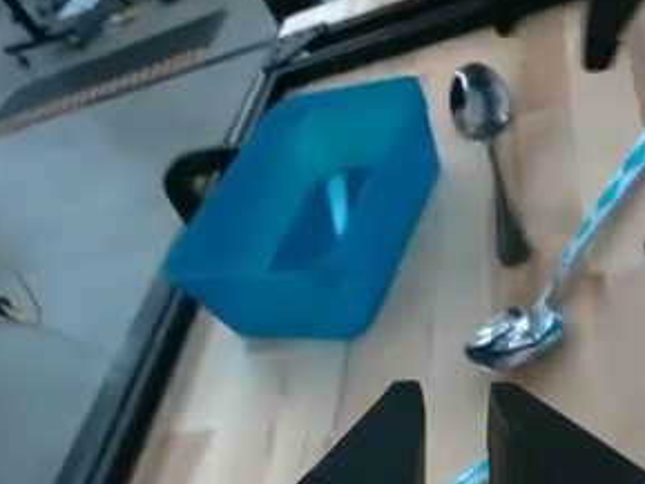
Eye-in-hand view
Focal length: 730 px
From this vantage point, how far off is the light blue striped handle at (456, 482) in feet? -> The light blue striped handle at (456, 482) has a depth from the camera of 1.0 feet.
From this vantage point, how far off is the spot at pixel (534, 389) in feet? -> The spot at pixel (534, 389) has a depth from the camera of 1.1 feet.
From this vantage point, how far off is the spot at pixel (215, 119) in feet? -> The spot at pixel (215, 119) has a depth from the camera of 9.5 feet.
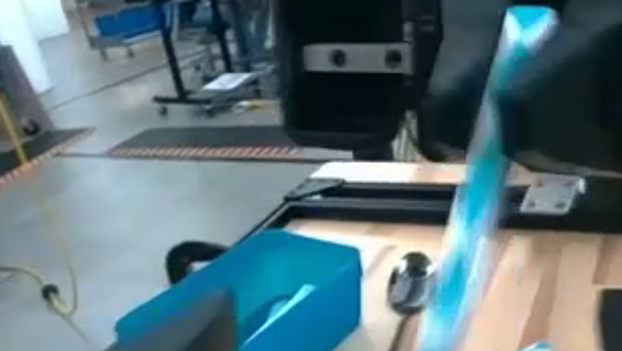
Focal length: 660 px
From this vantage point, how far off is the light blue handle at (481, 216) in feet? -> The light blue handle at (481, 216) has a depth from the camera of 0.4 feet.
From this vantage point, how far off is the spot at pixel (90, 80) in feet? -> The spot at pixel (90, 80) has a depth from the camera of 18.2 feet.
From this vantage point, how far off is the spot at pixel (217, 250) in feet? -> The spot at pixel (217, 250) has a depth from the camera of 2.3 feet.
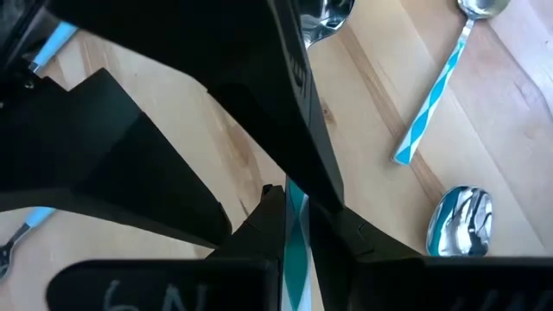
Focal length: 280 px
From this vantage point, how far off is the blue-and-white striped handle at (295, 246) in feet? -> The blue-and-white striped handle at (295, 246) has a depth from the camera of 0.3 feet.
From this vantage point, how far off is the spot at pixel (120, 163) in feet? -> The spot at pixel (120, 163) has a depth from the camera of 0.3 feet.
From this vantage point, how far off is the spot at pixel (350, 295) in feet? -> The spot at pixel (350, 295) has a depth from the camera of 0.2 feet.
